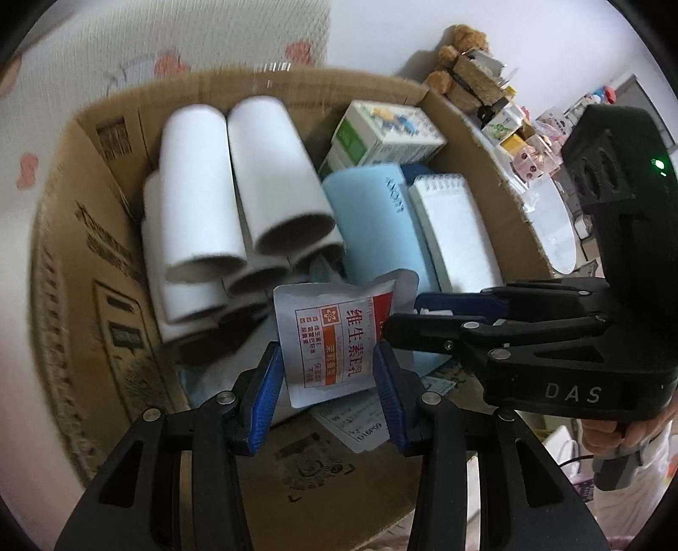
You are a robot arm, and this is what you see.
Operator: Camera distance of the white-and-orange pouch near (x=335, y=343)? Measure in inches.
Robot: 5.1
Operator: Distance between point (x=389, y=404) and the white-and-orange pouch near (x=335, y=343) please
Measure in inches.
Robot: 2.1
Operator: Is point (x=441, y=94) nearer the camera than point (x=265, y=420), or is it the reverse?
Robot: point (x=265, y=420)
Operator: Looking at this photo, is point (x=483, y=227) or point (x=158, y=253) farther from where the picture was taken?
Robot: point (x=483, y=227)
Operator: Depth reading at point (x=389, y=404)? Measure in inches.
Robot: 3.1
